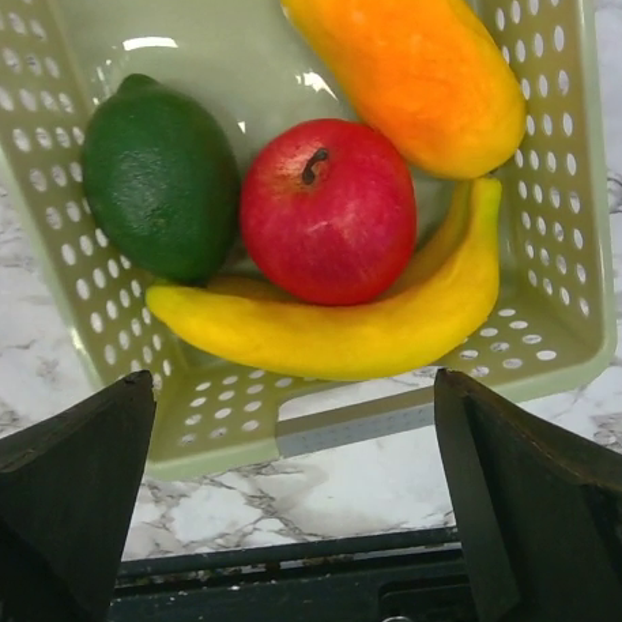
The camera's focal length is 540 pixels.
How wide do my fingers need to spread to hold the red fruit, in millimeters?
71 millimeters
